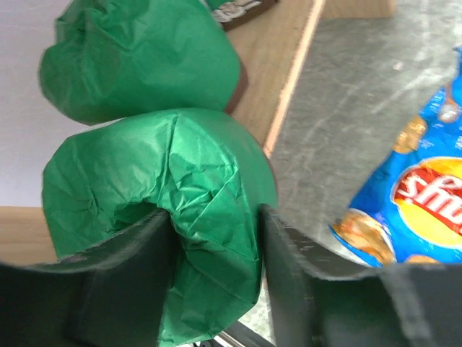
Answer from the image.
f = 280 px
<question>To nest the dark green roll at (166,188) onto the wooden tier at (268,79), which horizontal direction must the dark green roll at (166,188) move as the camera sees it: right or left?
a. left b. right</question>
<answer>b</answer>
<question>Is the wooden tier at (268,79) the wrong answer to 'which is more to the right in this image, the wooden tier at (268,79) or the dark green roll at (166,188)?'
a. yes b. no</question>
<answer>b</answer>
